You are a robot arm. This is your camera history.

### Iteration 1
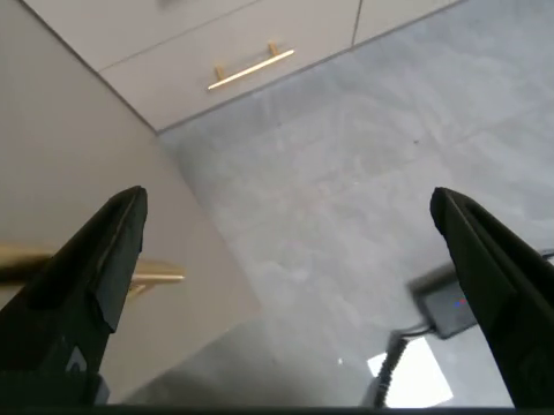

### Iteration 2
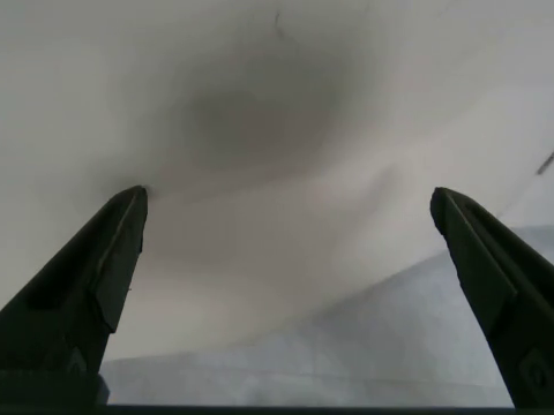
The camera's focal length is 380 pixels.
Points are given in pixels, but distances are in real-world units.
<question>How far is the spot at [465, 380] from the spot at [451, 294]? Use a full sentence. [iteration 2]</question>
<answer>Between the spot at [465, 380] and the spot at [451, 294], the distance is 137 millimeters.</answer>
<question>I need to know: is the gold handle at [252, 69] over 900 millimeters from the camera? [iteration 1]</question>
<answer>No</answer>
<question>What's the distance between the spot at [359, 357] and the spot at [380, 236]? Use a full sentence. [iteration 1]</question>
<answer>The 3D distance between the spot at [359, 357] and the spot at [380, 236] comes to 242 millimeters.</answer>
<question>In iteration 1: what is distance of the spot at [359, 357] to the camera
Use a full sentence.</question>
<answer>The depth of the spot at [359, 357] is 748 millimeters.</answer>
